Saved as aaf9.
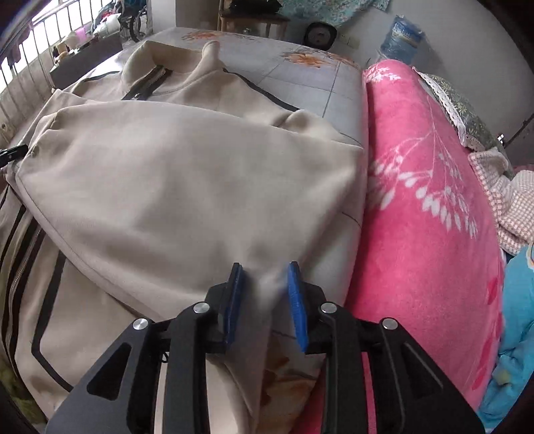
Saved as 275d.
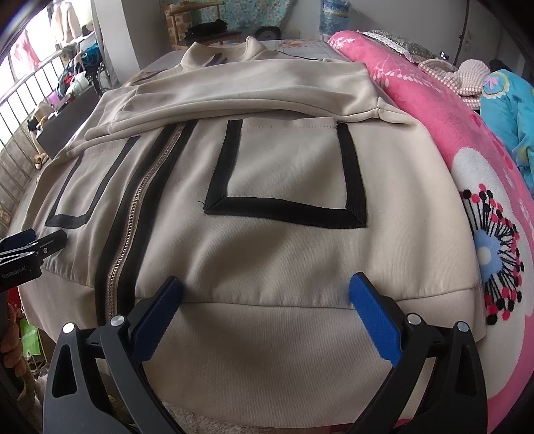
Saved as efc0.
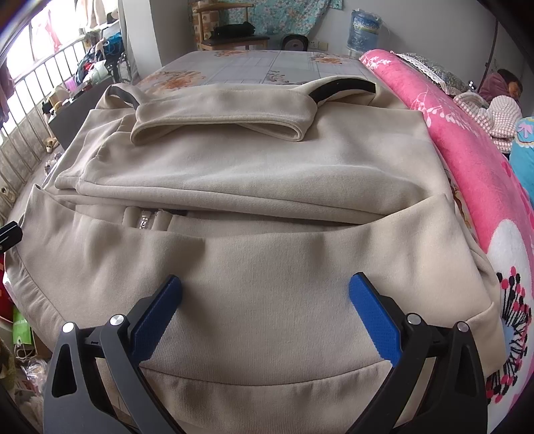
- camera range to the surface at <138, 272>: 10.9 cm
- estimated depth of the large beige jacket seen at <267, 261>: 11.4 cm
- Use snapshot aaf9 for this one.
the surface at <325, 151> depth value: 15.9 cm
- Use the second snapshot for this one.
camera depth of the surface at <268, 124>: 19.0 cm
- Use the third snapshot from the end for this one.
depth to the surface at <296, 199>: 14.0 cm
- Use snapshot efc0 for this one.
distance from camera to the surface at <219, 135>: 18.0 cm
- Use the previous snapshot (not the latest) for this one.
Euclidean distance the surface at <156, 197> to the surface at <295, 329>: 13.9 cm
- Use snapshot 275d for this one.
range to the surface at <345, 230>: 13.0 cm
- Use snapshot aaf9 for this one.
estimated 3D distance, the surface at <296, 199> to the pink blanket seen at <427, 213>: 13.1 cm
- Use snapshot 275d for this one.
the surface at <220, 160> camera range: 16.7 cm
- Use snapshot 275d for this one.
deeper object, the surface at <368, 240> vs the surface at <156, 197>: the surface at <156, 197>
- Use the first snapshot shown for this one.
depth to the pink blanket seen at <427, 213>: 14.8 cm
